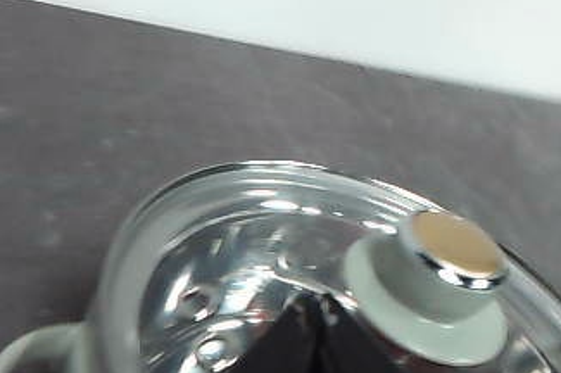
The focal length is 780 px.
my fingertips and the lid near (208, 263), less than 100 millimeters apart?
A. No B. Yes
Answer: A. No
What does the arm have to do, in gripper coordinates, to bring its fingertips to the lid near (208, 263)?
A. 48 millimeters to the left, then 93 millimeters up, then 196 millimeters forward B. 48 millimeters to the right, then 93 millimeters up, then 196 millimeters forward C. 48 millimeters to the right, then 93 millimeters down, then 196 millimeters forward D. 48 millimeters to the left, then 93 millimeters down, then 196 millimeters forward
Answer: D. 48 millimeters to the left, then 93 millimeters down, then 196 millimeters forward
